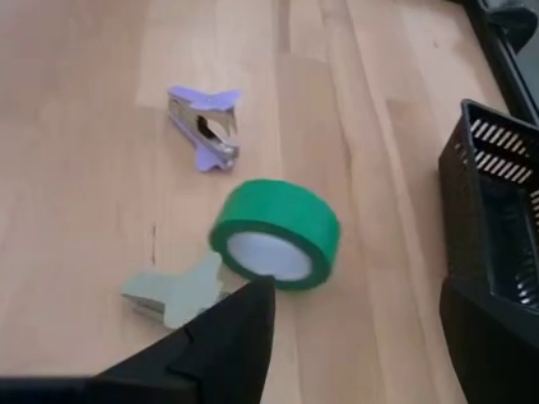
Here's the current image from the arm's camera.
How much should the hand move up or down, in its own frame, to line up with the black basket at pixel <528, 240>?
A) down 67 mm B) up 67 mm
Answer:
A
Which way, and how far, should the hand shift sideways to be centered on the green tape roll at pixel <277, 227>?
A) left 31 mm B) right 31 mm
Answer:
A
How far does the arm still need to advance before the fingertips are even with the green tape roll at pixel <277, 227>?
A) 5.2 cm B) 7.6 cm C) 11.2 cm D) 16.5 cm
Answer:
B
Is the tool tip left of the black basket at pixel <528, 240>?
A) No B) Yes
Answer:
B
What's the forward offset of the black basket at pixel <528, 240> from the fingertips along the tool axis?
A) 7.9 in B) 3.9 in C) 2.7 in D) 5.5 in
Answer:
A
